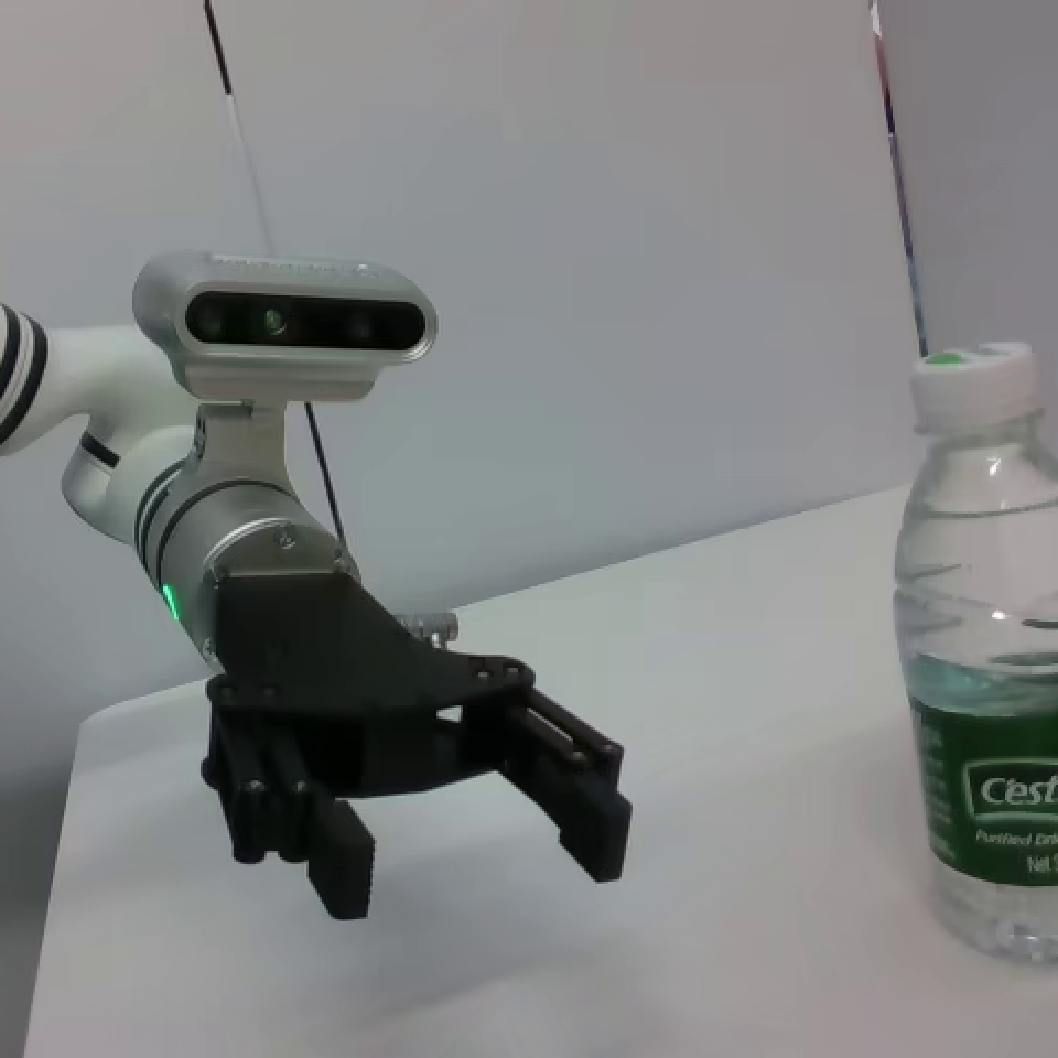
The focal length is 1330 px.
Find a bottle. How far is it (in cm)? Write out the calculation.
Pixel: (981, 552)
Endpoints: (980, 349), (980, 948)
Size in pixels = 948 - 349 = 599 px
Physical size ~ 17.9 cm
Distance from the camera = focal length * physical size / size in pixels = 1330 * 17.9 / 599 = 39.7 cm
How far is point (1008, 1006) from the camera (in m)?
0.382
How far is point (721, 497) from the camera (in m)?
0.905
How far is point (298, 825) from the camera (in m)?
0.344
